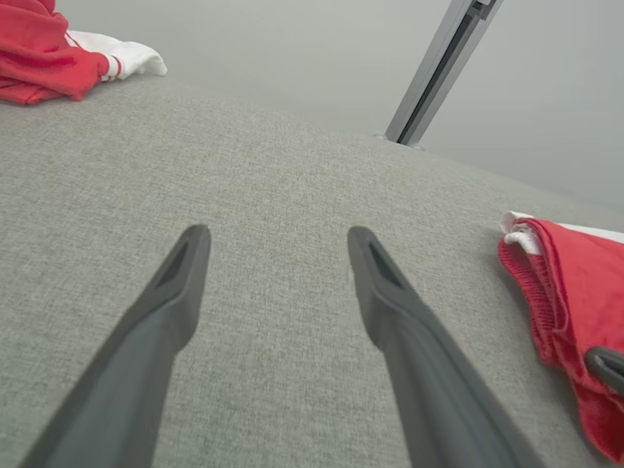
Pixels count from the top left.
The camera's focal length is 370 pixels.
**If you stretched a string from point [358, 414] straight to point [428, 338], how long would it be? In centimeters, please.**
10.4 centimeters

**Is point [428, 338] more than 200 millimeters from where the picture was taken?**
no

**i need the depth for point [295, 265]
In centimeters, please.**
20.5 centimeters

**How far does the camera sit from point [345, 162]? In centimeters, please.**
31.1 centimeters

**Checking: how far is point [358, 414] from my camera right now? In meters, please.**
0.160 meters

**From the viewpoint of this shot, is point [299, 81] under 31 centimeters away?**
no

